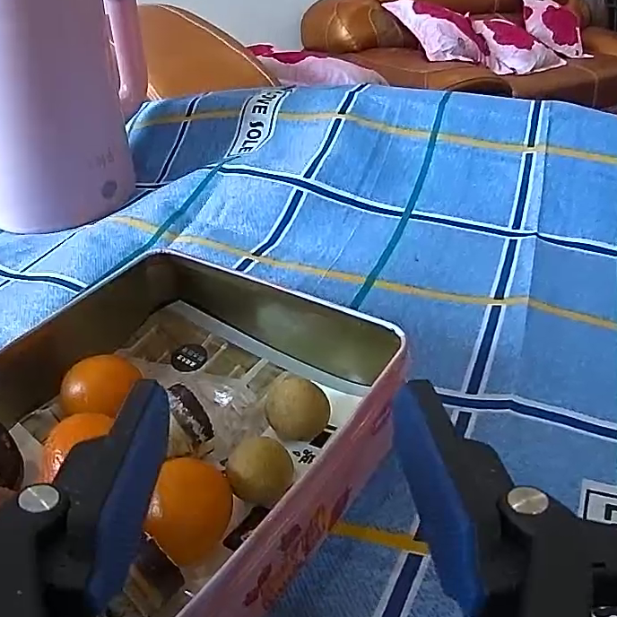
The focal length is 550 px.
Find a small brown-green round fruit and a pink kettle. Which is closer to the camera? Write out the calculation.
Small brown-green round fruit: at (299, 410), depth ≈ 21.6 cm
Pink kettle: at (55, 94), depth ≈ 37.9 cm
Compare the depths: 21.6 < 37.9
Closer: small brown-green round fruit
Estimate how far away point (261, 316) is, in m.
0.266
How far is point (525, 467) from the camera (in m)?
0.195
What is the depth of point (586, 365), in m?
0.239
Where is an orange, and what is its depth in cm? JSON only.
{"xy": [189, 511], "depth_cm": 17.0}
